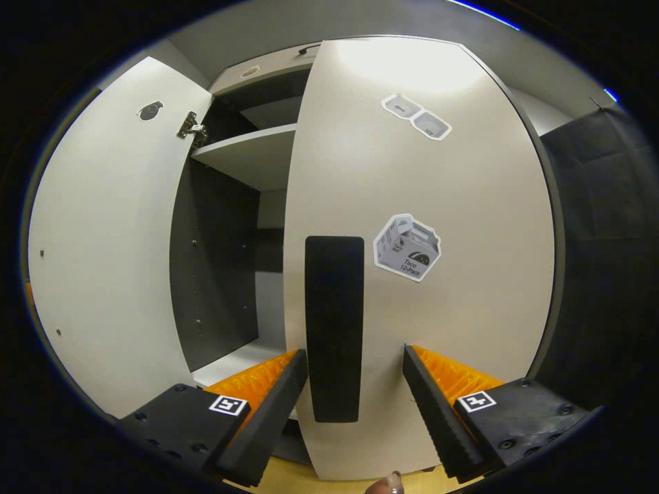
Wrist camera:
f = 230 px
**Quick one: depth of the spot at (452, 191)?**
Its depth is about 13.8 centimeters.

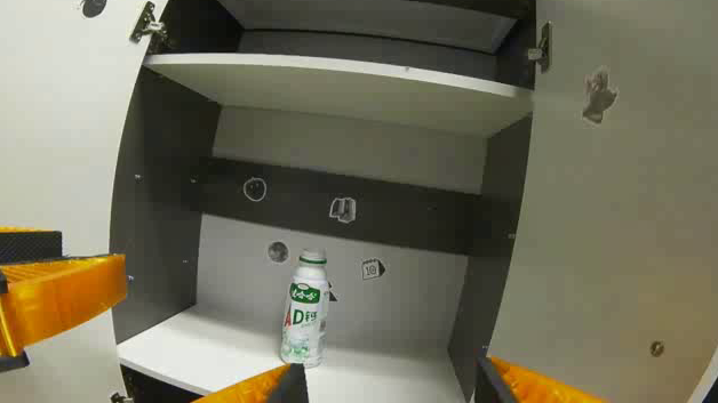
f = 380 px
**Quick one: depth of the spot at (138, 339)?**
Its depth is about 44.5 centimeters.

